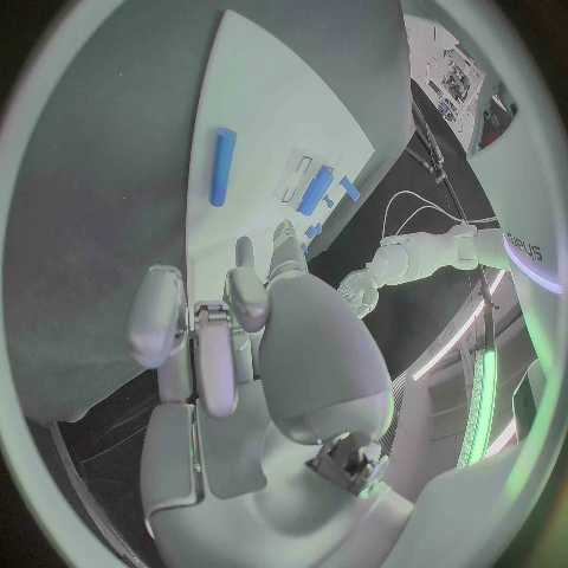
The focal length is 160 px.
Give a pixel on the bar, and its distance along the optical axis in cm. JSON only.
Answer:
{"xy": [223, 166], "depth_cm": 9.7}

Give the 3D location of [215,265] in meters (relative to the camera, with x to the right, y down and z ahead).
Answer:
(-0.090, -0.020, 0.215)

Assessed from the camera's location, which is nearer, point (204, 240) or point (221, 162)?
point (221, 162)

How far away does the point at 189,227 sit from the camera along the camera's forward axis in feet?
0.440

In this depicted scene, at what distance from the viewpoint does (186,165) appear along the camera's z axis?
0.306 feet

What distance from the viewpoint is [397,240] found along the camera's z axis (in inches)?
15.39

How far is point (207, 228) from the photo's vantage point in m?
0.155

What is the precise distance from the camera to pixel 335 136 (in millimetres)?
173

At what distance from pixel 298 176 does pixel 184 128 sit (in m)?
0.133

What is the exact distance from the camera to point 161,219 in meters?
0.108

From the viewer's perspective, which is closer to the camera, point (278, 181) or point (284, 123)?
point (284, 123)

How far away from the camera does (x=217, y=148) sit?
0.089 meters

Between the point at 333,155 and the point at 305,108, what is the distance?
4.24 inches

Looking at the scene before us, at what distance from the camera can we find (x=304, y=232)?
1.216 ft

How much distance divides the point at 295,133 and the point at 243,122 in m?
0.063

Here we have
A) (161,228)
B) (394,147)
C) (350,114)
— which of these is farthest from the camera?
(394,147)

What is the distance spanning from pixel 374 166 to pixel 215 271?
479mm

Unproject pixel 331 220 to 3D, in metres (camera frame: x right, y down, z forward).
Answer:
(0.181, -0.173, 0.517)
